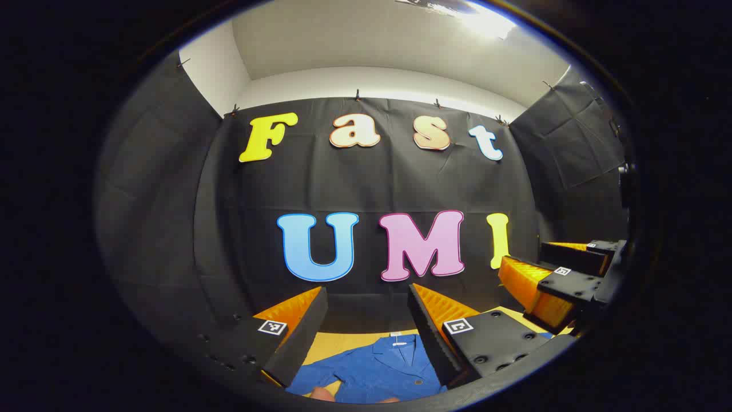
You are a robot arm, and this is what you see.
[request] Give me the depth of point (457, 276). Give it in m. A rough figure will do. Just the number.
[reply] 0.70
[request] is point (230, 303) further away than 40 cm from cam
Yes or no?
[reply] Yes.
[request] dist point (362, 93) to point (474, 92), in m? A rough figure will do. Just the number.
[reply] 1.16
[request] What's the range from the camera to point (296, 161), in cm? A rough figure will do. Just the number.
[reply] 75
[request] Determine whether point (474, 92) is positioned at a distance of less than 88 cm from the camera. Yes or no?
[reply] No.
